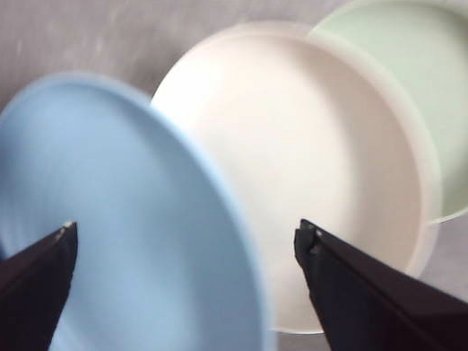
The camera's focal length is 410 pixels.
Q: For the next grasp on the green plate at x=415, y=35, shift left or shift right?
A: right
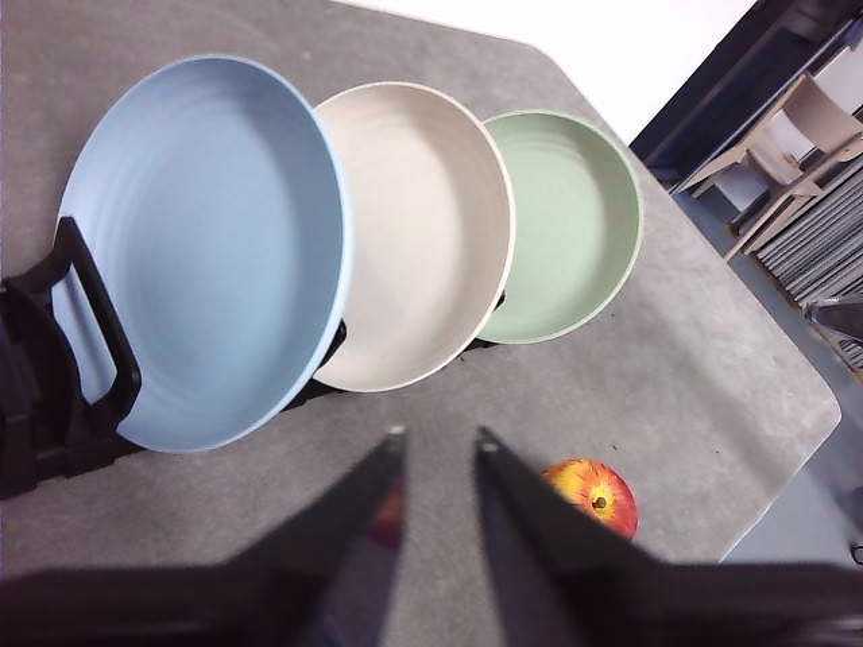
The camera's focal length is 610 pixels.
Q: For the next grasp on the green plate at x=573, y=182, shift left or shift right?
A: right
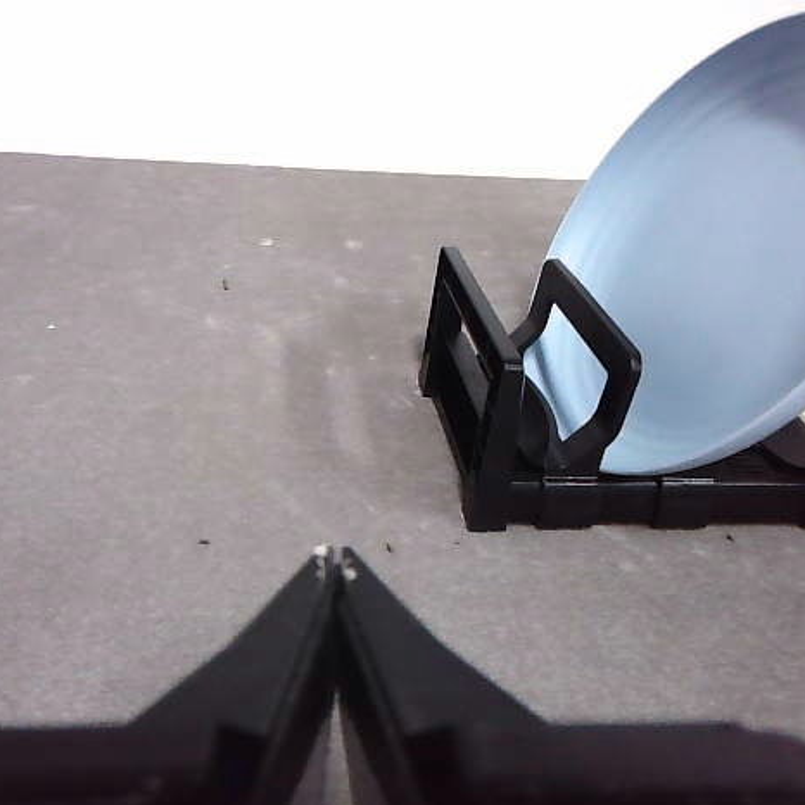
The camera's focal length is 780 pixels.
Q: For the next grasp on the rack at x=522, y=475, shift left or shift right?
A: right
